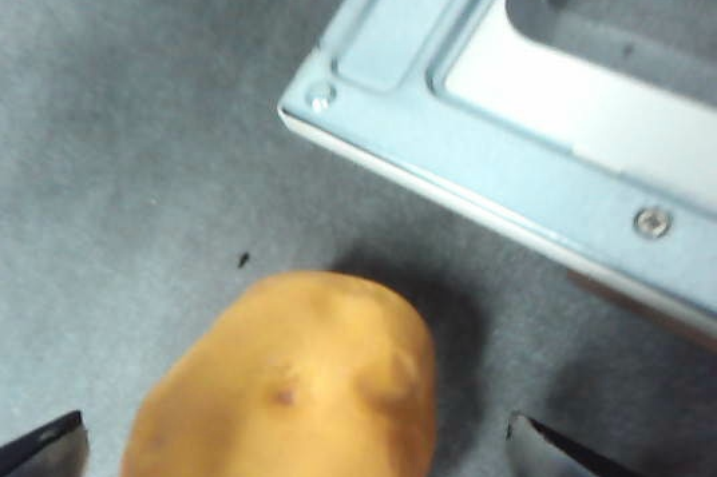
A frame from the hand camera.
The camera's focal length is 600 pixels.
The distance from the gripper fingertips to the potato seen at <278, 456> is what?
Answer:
2.2 cm
